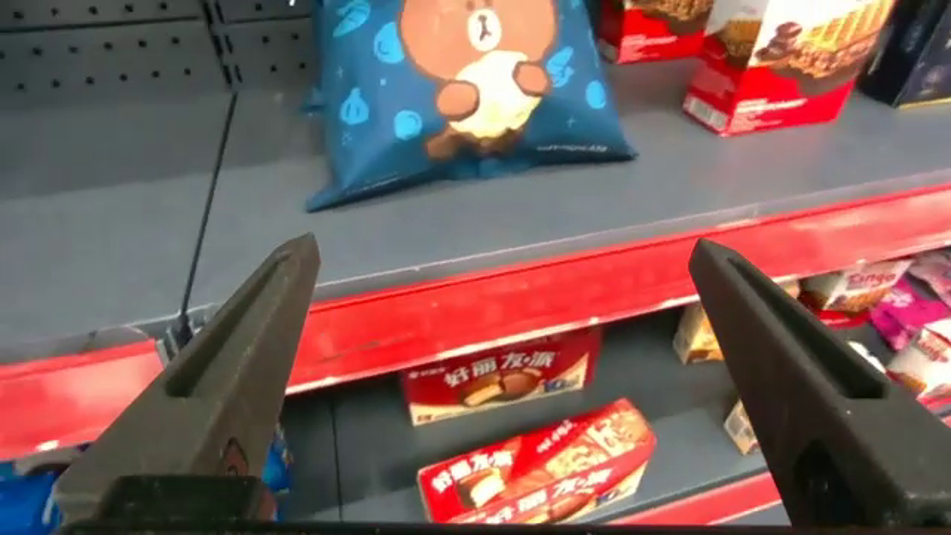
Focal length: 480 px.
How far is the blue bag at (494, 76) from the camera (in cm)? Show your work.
Real size ≈ 16.2 cm
Edge pixels: (324, 104), (598, 59)
Size in the image = √((598 - 324)² + (104 - 59)²) = 278 px
Depth = focal length × real size / size in the image = 480 × 16.2 / 278 = 28.0 cm
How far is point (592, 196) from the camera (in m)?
0.291
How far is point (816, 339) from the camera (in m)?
0.088
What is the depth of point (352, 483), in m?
0.584
